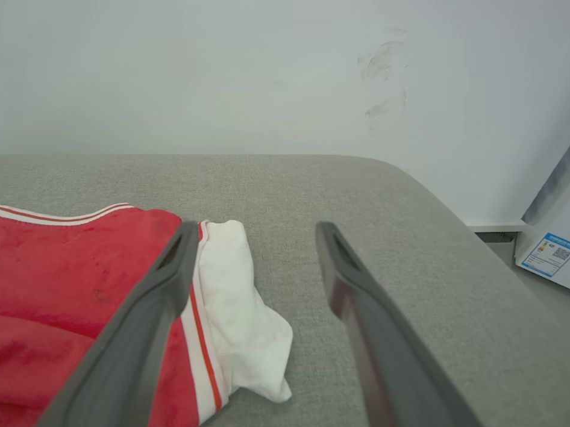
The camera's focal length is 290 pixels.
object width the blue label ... 0.113 m.
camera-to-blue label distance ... 0.708 m.
